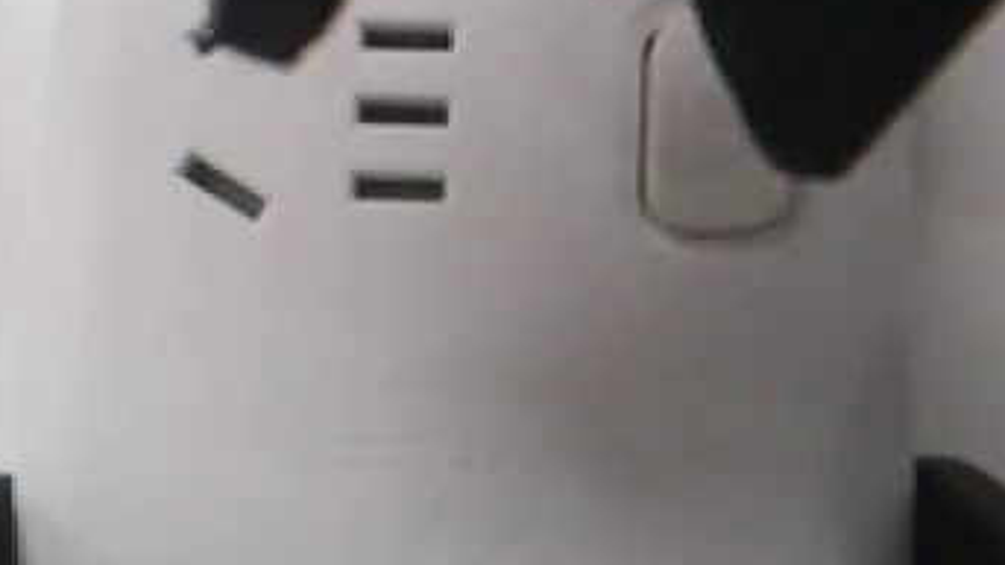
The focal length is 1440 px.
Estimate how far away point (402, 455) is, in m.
0.109
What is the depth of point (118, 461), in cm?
11.0
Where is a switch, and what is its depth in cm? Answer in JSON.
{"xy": [704, 180], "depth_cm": 11.2}
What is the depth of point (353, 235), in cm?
11.2
